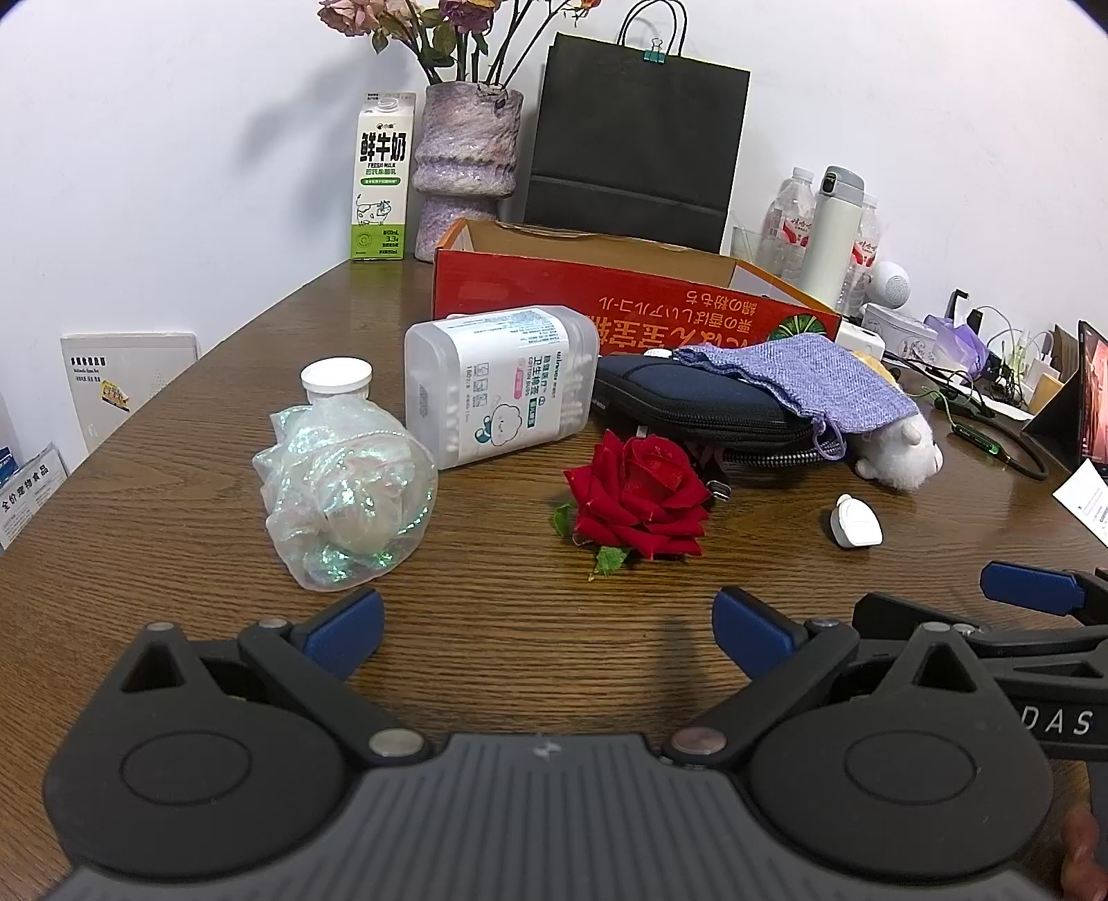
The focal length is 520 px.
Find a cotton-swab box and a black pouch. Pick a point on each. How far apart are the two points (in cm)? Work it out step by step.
Cotton-swab box: at (503, 385), depth ≈ 21.8 cm
Black pouch: at (700, 409), depth ≈ 20.3 cm
Gap in the image plane ≈ 8.2 cm
Depth gap = 21.8 − 20.3 = 1.5 cm
Distance = √(gap in the image plane² + depth gap²) = √(8.2² + 1.5²) = 8.3 cm
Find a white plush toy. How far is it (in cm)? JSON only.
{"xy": [901, 451], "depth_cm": 25.5}
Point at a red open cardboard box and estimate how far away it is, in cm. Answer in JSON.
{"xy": [624, 292], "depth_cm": 34.7}
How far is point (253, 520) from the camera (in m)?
0.185
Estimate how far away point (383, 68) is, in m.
0.554
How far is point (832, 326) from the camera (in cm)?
36.9
